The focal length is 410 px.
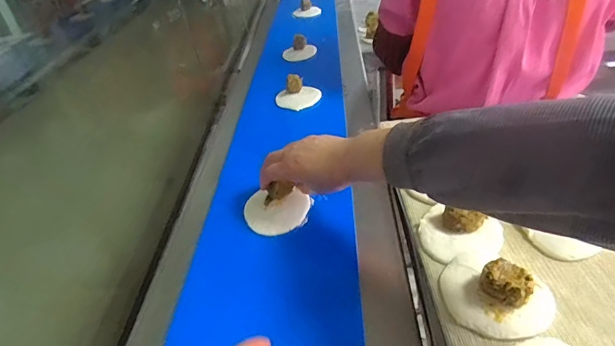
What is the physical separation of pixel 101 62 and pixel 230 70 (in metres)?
0.698

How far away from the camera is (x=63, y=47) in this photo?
6.824 feet

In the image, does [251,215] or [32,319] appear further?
[32,319]

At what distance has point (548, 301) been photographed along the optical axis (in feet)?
1.204

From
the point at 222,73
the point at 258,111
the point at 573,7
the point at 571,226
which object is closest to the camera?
the point at 571,226

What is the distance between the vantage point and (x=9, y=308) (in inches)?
61.79

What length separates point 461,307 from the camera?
1.203 ft

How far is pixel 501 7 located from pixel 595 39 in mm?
199

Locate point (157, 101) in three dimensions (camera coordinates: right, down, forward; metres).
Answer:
(-0.846, -0.402, 2.289)

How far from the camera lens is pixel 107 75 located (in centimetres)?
218.8

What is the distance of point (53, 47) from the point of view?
2.054m

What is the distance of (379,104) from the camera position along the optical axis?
1.327 metres

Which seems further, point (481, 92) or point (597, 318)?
point (481, 92)

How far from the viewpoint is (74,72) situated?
215.0 cm

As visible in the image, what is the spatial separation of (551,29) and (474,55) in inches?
4.85

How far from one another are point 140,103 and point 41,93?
466 mm

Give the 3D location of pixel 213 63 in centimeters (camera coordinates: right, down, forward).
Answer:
(-50.8, -59.5, 219.7)

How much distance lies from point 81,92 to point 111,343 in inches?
66.10

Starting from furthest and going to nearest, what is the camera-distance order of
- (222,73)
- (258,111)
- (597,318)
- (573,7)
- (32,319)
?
(222,73) > (32,319) > (258,111) > (573,7) > (597,318)

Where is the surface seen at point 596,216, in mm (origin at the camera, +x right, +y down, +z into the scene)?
(173, 26, 242)

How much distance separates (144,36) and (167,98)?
0.345 meters

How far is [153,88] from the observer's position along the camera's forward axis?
2.278 metres
